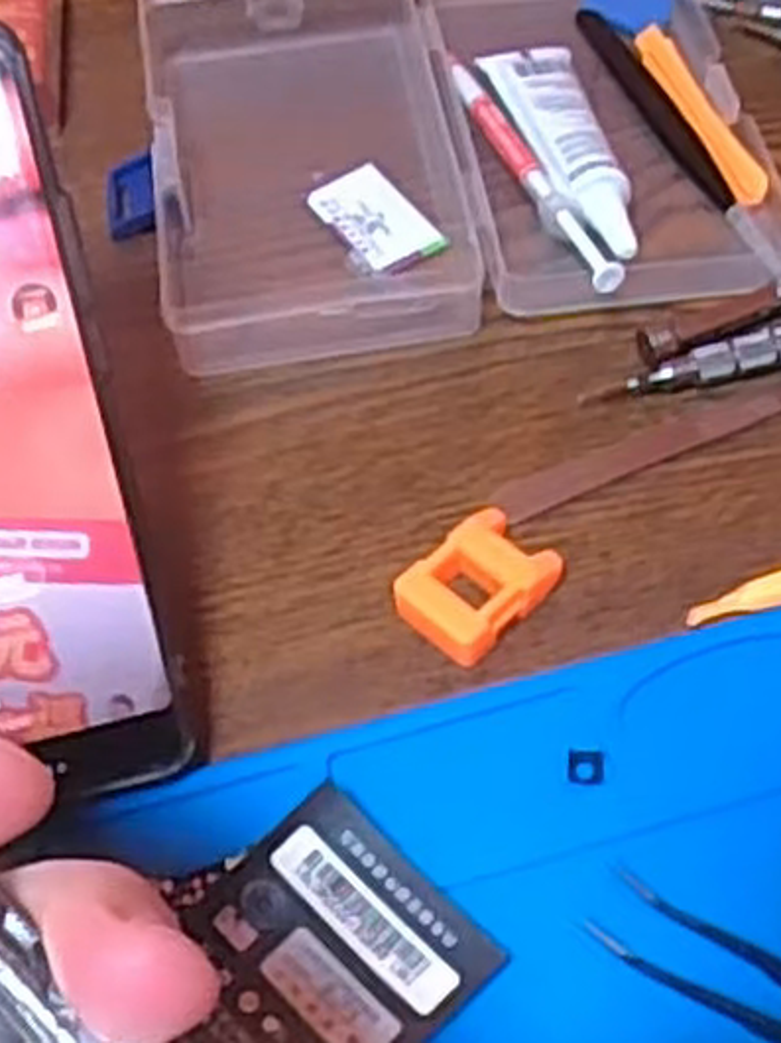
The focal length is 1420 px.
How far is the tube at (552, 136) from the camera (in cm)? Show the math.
Endpoints: (499, 51), (636, 256)
Physical size ≈ 7.1 cm
Size in pixels = √((636 - 499)² + (256 - 51)²) = 247 px
Depth = focal length × physical size / size in pixels = 1420 × 7.1 / 247 = 40.8 cm
